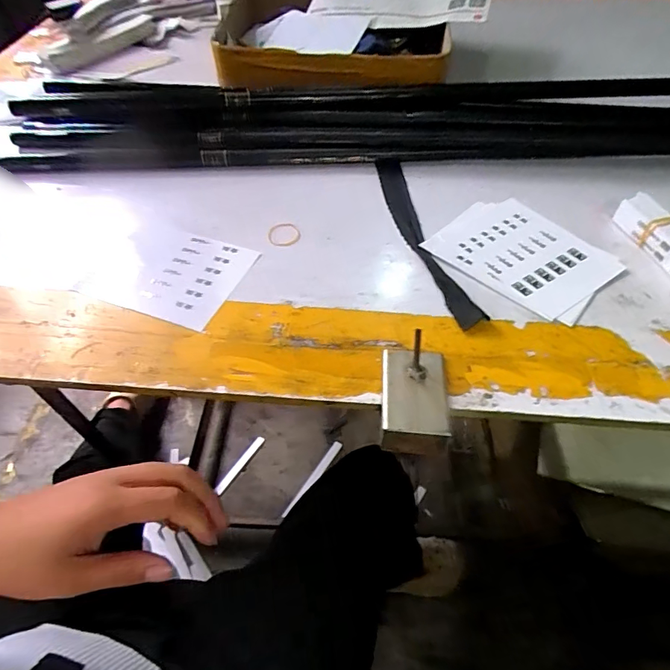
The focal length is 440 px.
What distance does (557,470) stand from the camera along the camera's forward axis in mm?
927

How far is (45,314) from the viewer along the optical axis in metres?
0.450

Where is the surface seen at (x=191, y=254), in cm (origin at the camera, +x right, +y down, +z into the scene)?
(-16.6, -9.3, 51.2)

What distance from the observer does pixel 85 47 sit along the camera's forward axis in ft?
2.738

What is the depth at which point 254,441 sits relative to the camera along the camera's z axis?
1127mm

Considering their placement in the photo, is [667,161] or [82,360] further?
[667,161]

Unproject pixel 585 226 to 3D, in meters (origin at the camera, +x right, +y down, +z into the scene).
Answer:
(0.304, -0.131, 0.536)

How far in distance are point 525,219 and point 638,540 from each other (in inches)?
29.02

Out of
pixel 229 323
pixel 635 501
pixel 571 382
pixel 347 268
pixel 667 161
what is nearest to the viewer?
pixel 571 382

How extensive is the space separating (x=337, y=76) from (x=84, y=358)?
547mm

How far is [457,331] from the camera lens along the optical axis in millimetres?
440

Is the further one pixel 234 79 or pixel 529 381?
pixel 234 79

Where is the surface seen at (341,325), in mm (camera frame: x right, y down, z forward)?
(6, -10, 447)

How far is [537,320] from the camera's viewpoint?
44.7 cm

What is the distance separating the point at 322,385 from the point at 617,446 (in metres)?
0.781

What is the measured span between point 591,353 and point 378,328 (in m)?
0.203

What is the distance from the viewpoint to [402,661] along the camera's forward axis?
2.787ft

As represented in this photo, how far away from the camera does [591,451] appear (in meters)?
0.906

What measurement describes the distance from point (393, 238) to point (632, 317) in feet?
0.862

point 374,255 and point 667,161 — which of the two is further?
point 667,161

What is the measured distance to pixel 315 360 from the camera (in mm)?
419

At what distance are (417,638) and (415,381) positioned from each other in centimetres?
73.8

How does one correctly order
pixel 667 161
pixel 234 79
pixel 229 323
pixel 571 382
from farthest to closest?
pixel 234 79 > pixel 667 161 > pixel 229 323 > pixel 571 382
